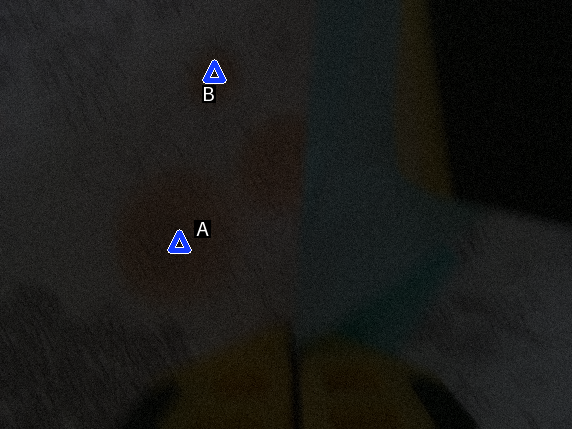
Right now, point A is 0.047 meters from the gripper tips.
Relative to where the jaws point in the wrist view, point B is 0.064 meters up.
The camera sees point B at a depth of 0.113 meters.
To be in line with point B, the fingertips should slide 0.026 meters left.
